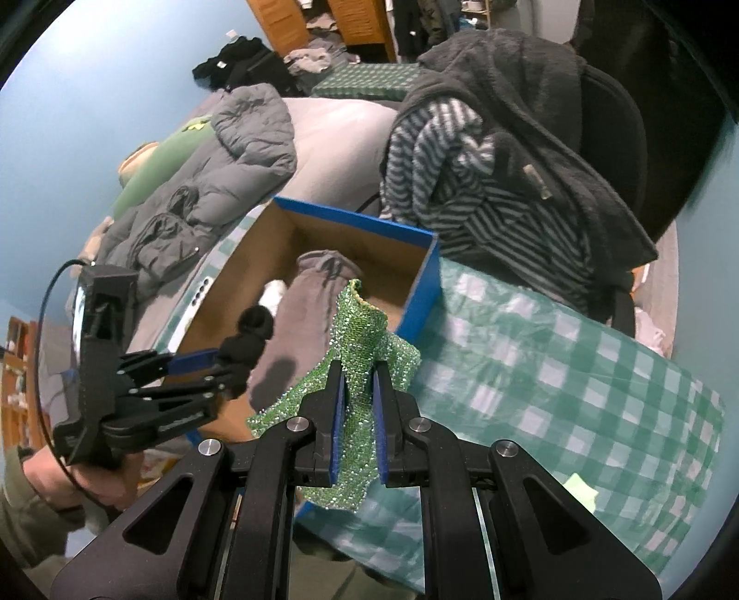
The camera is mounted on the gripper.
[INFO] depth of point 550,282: 0.468 metres
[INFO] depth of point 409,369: 0.140 metres
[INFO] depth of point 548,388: 0.262 metres
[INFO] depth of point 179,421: 0.140 metres
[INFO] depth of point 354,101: 1.079 metres
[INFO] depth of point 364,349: 0.124 metres
